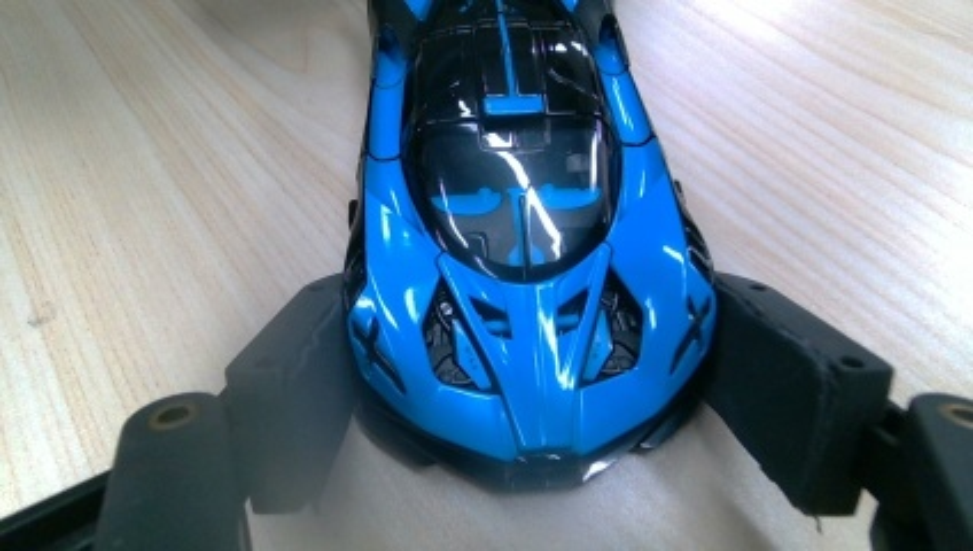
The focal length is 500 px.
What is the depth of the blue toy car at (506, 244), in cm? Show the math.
True size ≈ 5.8 cm
Edge pixels: (352, 244), (703, 244)
Size in the image = 703 - 352 = 351 px
Depth = focal length * true size / size in the image = 500 * 5.8 / 351 = 8.3 cm
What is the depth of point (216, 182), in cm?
13.2
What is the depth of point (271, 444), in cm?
6.5
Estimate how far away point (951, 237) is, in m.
0.12
